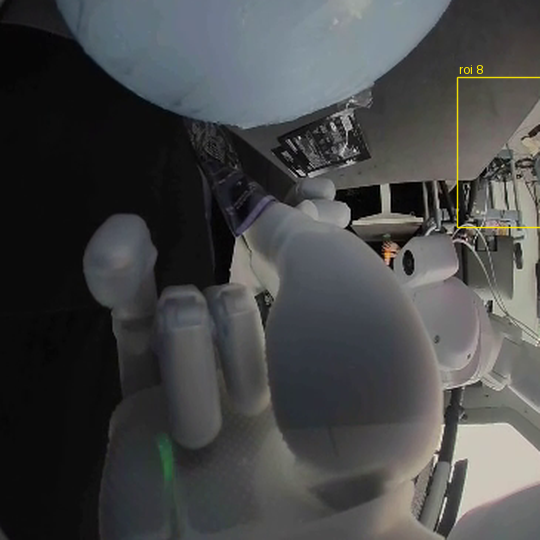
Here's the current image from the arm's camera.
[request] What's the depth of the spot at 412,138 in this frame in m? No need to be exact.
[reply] 0.33
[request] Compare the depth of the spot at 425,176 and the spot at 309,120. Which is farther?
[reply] spot at 425,176
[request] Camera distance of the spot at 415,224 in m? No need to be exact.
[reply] 1.33
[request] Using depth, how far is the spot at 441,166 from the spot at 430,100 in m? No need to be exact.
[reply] 0.27
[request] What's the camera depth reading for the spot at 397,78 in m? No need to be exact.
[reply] 0.21
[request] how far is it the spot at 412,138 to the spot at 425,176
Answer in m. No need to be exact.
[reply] 0.22
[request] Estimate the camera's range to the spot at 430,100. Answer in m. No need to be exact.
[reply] 0.22
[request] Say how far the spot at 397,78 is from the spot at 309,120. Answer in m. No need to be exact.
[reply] 0.17
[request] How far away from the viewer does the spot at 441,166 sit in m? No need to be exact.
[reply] 0.40
